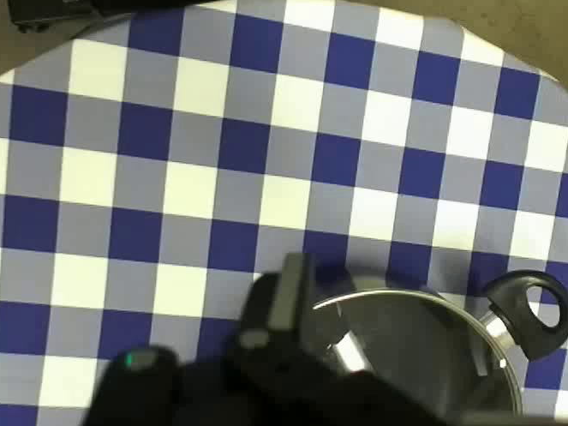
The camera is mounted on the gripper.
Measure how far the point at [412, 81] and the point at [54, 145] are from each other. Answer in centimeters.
Estimated: 30.4cm.
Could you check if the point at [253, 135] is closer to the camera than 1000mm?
Yes
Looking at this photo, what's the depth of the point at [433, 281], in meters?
Its depth is about 0.580m.
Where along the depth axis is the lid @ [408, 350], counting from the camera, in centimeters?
Close to 56.1cm.
